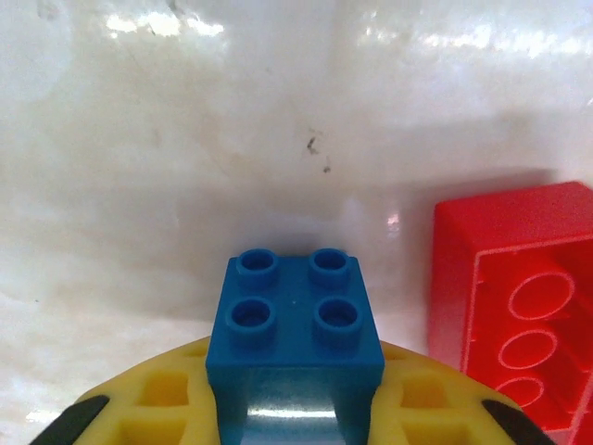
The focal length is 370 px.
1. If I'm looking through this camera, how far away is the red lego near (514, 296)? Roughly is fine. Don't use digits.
Eight centimetres
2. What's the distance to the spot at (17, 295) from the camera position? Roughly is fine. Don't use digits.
Ten centimetres
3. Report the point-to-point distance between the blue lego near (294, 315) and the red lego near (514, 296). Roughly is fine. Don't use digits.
Five centimetres
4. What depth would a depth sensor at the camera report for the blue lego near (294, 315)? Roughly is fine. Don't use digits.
Eight centimetres
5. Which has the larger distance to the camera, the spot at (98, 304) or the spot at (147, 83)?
The spot at (98, 304)
